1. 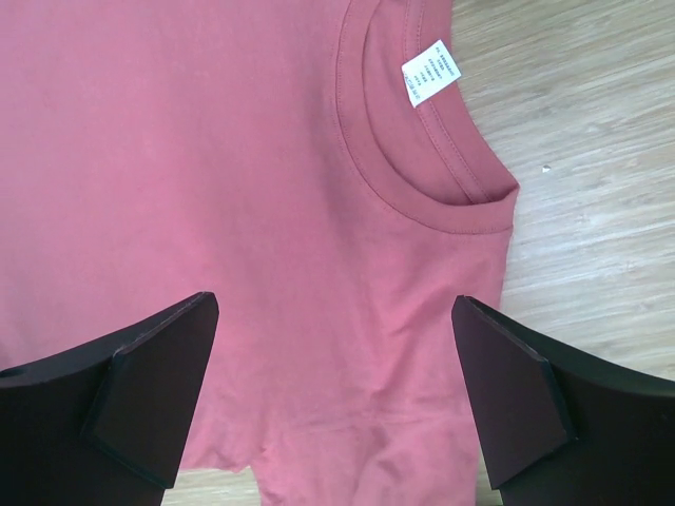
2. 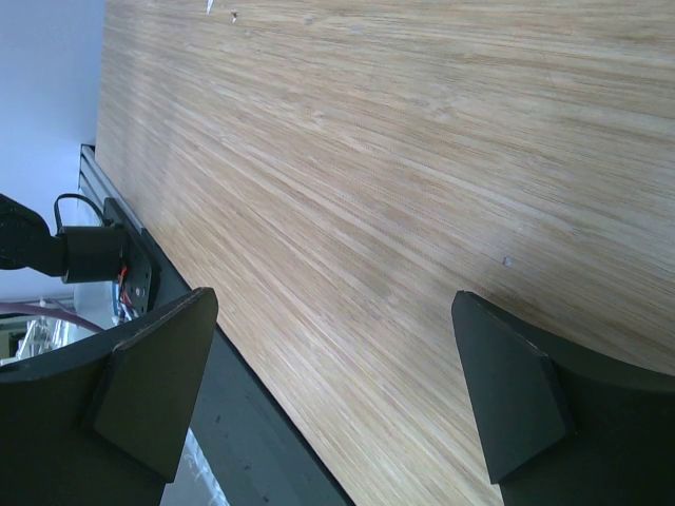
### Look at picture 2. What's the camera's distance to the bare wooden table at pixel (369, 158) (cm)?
19.1 cm

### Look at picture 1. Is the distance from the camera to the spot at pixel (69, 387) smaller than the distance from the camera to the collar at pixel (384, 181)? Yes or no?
yes

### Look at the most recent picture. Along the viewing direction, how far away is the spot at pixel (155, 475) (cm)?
10.4 cm

